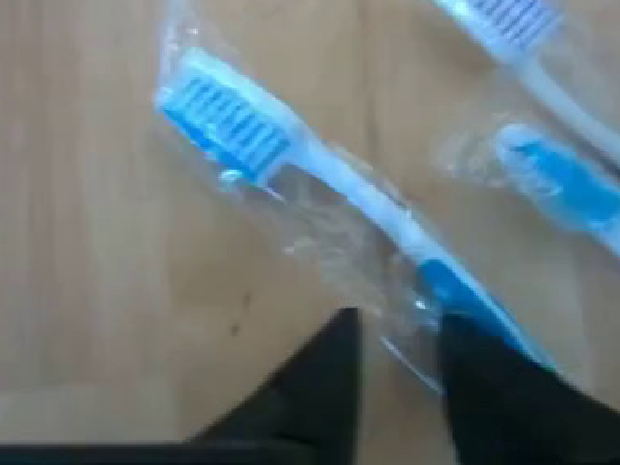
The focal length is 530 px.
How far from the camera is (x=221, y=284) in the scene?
0.100 meters

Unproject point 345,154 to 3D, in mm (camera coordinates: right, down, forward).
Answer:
(7, -15, 106)

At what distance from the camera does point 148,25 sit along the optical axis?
0.113m

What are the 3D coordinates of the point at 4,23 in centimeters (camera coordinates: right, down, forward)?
(-6.0, -4.1, 11.0)

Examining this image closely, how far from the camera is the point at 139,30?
0.370 feet

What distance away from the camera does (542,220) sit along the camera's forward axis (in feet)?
0.350

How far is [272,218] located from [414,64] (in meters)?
0.045

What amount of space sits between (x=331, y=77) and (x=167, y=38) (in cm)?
3.5

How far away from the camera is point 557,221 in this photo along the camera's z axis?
0.107m

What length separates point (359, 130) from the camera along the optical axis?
108mm

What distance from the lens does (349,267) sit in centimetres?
10.2

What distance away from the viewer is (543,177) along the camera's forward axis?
0.349 feet

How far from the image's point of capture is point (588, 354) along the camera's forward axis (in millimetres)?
103

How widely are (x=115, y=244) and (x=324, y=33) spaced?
6.0cm

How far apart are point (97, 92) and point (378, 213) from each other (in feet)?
0.200

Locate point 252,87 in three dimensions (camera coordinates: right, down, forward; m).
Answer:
(-0.011, -0.029, 0.107)

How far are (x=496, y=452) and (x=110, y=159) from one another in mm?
87
